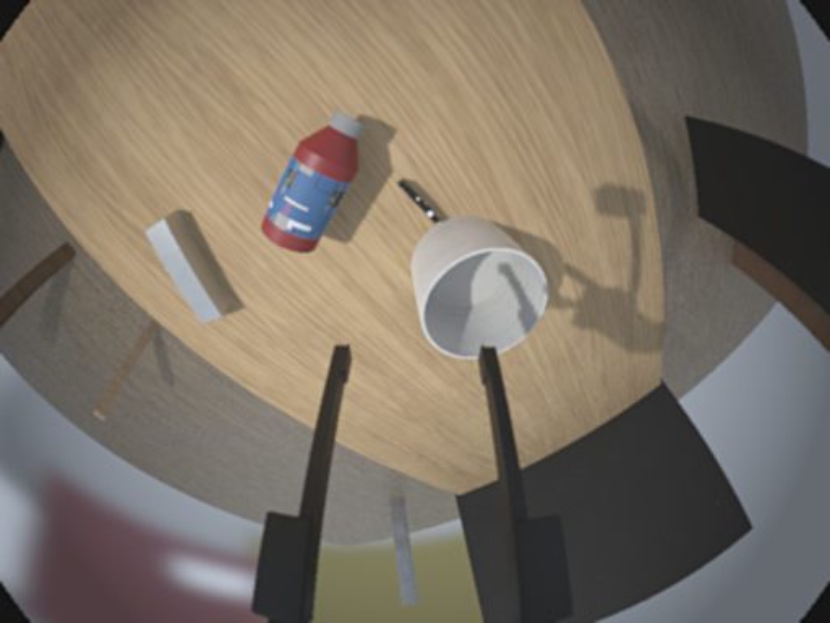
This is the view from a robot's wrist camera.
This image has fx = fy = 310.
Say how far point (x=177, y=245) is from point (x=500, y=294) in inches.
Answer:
~14.1 inches
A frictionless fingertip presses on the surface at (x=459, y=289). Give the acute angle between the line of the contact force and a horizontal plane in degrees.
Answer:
~90 deg
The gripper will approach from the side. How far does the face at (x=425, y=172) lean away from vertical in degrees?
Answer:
~90 deg
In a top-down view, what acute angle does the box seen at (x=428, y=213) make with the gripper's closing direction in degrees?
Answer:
~48 deg
